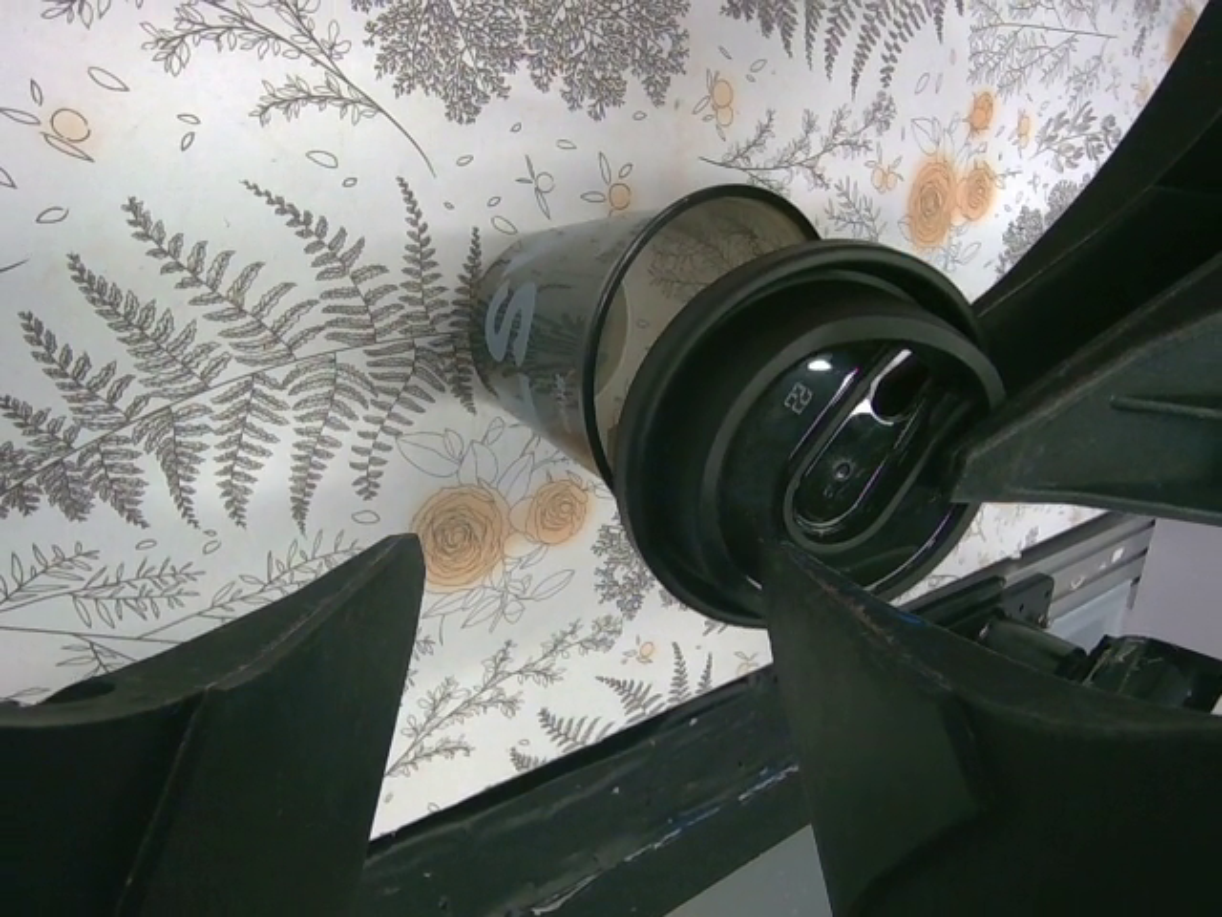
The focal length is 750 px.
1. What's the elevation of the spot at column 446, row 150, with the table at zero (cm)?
0.0
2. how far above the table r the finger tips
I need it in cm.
11.7
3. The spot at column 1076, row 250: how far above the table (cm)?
14.9
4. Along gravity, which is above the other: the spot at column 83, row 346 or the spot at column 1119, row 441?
spot at column 1119, row 441
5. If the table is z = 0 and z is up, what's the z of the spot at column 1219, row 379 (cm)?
18.1
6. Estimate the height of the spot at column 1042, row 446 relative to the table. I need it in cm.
16.3
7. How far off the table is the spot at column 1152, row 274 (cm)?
15.8
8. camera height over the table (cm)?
22.9
